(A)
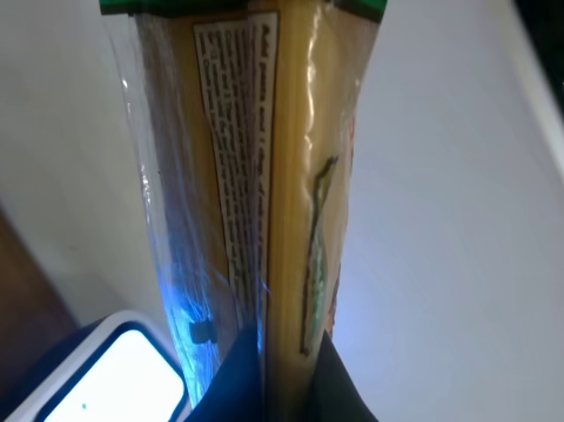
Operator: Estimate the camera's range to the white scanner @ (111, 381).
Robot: 9.0 inches
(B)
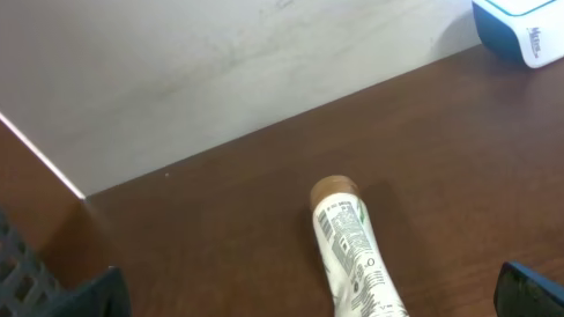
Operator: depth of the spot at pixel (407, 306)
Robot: 10.3 inches
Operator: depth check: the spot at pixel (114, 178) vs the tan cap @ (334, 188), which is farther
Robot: the spot at pixel (114, 178)
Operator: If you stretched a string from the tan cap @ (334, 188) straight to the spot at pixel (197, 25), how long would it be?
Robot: 14.8 inches
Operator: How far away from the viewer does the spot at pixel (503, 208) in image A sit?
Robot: 9.5 inches
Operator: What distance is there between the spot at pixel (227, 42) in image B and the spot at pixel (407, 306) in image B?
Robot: 18.2 inches
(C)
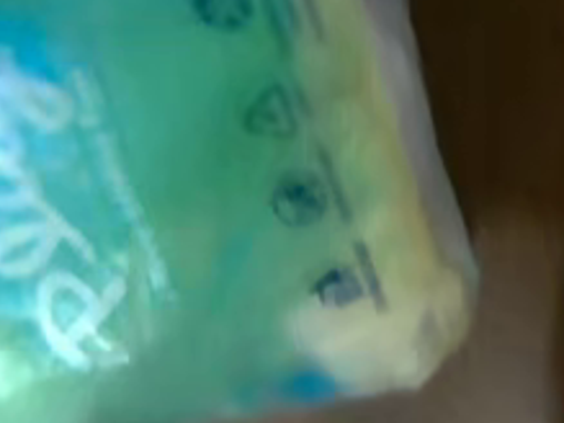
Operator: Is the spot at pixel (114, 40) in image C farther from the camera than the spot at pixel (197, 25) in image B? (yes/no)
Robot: no
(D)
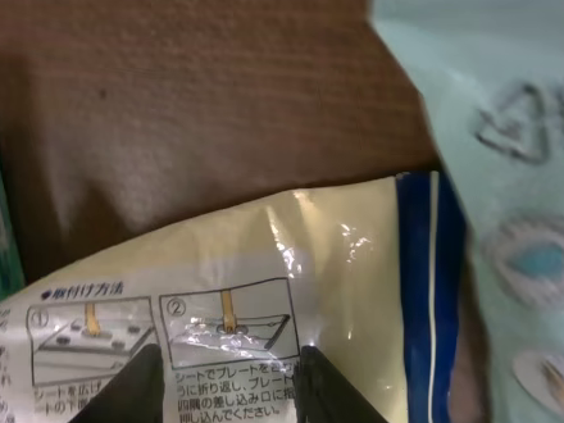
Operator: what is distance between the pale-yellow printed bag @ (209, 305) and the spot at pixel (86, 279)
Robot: 1.3 inches
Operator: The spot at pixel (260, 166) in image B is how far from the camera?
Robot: 21.4 inches
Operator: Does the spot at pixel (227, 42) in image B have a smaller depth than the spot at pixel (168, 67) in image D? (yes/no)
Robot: no
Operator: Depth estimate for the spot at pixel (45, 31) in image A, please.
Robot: 10.2 inches
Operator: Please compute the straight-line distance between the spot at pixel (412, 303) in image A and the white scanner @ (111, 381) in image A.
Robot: 7.9 inches
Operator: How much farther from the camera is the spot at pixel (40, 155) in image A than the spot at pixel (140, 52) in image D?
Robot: 7.2 inches
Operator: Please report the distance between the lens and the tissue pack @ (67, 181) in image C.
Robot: 2.9 inches
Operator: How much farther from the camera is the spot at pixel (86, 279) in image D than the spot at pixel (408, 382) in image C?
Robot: 0.9 inches
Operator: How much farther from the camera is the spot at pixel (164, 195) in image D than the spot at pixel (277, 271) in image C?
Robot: 1.5 inches
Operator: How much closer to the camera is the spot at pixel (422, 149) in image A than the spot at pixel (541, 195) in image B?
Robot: 1.6 inches
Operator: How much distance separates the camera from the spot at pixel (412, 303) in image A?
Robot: 10.4 inches
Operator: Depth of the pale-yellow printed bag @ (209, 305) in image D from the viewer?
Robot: 3.6 inches
